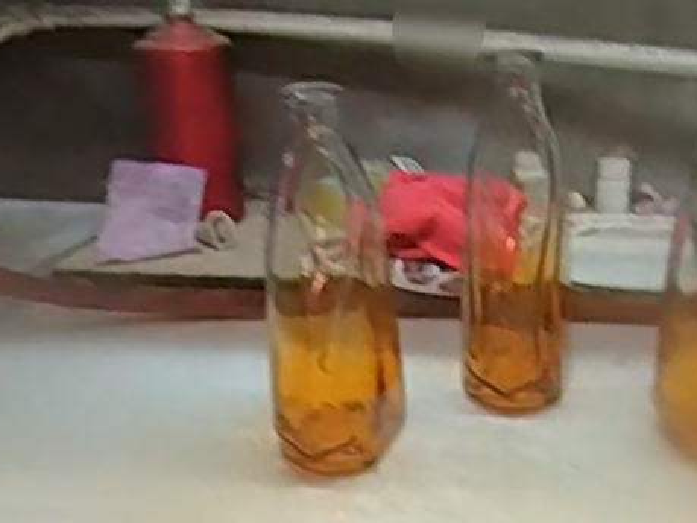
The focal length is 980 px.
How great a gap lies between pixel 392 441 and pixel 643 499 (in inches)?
6.04

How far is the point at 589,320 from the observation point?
28.55 inches

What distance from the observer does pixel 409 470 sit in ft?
1.878

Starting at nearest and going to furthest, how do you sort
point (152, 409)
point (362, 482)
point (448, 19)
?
1. point (362, 482)
2. point (152, 409)
3. point (448, 19)

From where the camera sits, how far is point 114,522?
0.549 m

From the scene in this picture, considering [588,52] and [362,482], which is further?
[588,52]

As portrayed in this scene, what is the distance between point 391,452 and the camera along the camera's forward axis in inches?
23.23

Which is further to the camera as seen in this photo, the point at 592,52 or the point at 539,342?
the point at 592,52

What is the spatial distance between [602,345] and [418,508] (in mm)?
218

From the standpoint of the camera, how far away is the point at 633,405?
611mm

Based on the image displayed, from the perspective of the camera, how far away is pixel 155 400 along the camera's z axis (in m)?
0.647

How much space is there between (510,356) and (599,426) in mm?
69

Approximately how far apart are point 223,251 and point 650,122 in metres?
0.397

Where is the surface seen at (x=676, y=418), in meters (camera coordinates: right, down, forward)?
(0.191, 0.092, 0.560)

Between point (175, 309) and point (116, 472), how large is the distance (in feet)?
0.694

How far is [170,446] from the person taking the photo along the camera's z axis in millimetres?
605

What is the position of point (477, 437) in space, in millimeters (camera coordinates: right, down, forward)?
(79, 108, 597)

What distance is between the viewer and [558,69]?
800 millimetres

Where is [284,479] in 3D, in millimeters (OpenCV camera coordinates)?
(-37, 128, 577)

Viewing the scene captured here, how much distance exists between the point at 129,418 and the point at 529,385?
0.254 meters

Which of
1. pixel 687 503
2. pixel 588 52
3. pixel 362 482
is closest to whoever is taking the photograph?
pixel 687 503

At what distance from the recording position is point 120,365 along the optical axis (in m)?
0.687
